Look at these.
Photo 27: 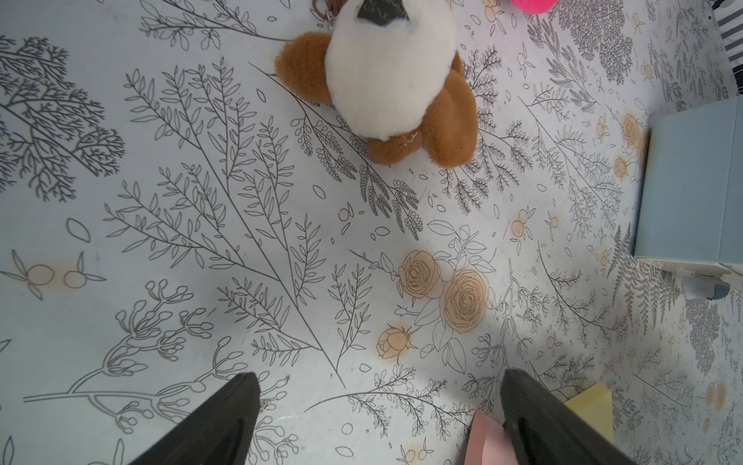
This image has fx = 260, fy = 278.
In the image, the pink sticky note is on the right.
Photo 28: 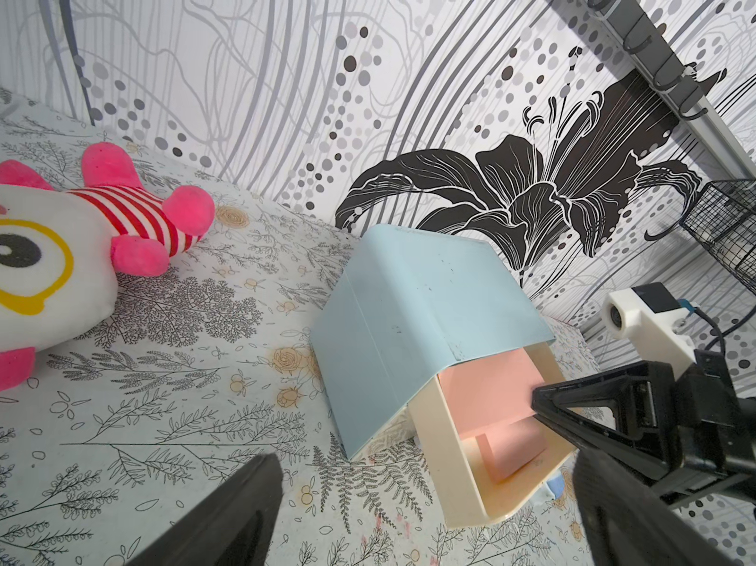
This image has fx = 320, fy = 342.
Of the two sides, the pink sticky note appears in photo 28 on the right.
